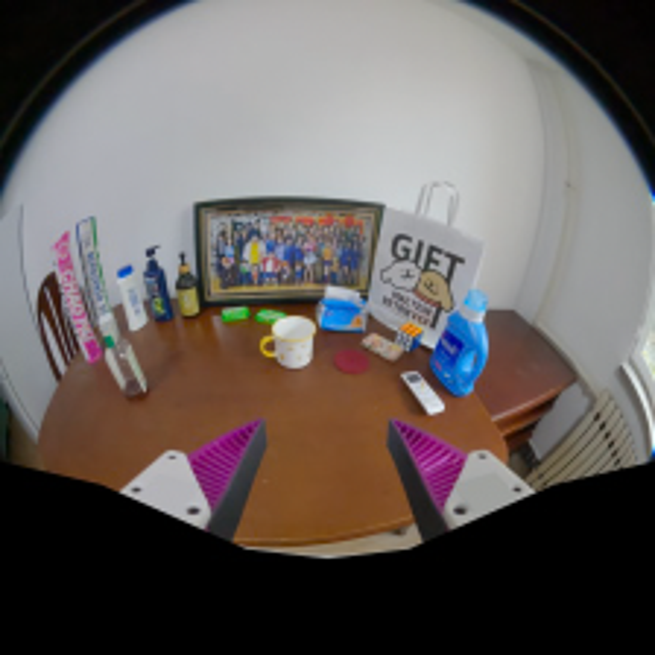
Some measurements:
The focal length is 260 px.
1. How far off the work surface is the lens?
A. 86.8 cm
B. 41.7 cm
B
